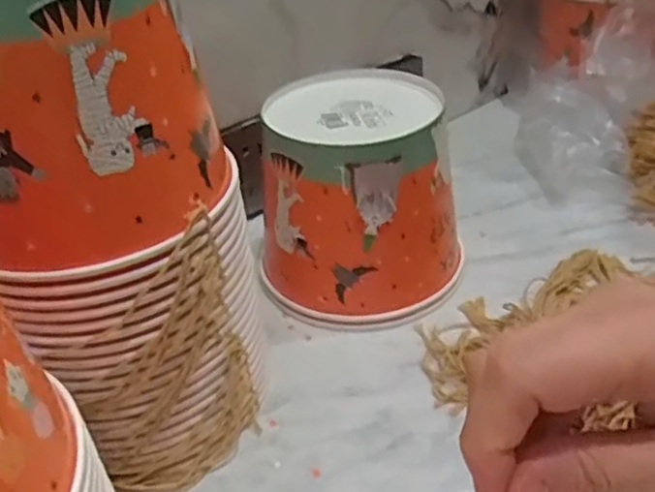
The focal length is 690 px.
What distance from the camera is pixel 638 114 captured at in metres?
0.645

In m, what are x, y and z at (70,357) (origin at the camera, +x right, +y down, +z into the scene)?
(-0.132, 0.058, 0.353)

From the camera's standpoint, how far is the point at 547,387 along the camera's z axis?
19.2 centimetres

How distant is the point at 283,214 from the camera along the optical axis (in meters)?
0.489

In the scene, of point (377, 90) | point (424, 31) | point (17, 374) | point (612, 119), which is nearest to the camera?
point (17, 374)

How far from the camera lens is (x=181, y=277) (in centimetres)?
34.9

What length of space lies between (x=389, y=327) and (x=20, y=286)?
0.261 metres

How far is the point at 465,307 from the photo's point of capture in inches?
20.13

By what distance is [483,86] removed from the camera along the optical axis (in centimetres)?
79.4

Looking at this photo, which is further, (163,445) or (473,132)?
(473,132)

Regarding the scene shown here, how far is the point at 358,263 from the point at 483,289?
0.116 meters

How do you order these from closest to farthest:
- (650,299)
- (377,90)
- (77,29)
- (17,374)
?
1. (650,299)
2. (17,374)
3. (77,29)
4. (377,90)

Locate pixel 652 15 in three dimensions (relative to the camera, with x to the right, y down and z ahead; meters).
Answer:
(0.298, -0.212, 0.629)

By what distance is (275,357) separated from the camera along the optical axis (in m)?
0.480

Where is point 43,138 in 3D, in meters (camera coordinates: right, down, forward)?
(-0.122, -0.046, 0.295)

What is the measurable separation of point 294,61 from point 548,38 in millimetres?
299

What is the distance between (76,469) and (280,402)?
185mm

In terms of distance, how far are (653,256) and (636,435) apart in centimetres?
38.0

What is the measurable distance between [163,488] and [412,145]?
261 mm

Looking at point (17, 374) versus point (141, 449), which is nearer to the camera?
point (17, 374)

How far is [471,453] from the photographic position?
20.2 cm

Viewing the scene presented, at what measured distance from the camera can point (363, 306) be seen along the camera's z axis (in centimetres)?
49.3
